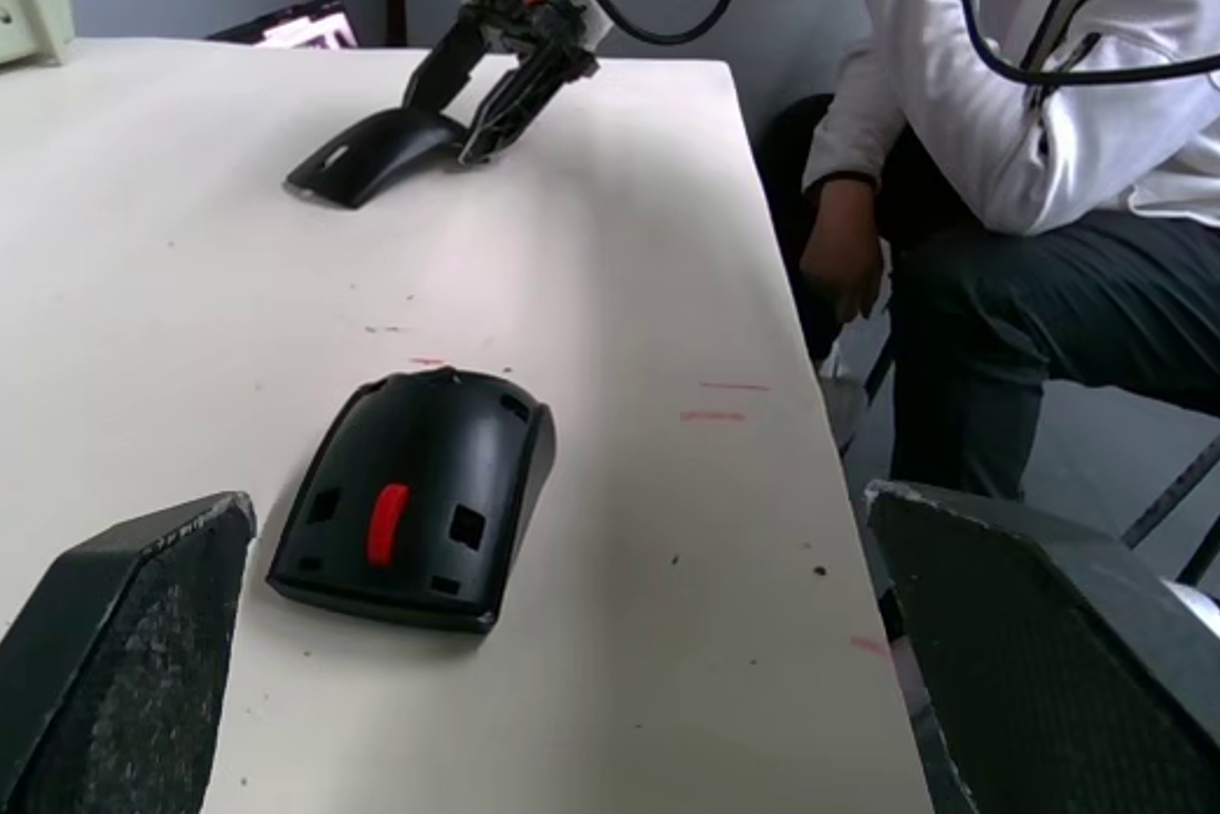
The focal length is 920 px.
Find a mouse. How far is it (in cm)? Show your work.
Location: (424, 483)
Edge pixels: (314, 459), (524, 536)
Size in the image = √((524 - 314)² + (536 - 459)²) = 224 px
True size ≈ 6.0 cm
Depth = focal length · true size / size in the image = 920 · 6.0 / 224 = 24.6 cm
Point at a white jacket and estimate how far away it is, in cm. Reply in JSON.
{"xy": [1031, 157], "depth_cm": 81.2}
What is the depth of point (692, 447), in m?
0.282
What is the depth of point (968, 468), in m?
0.929
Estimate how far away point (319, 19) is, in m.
1.081
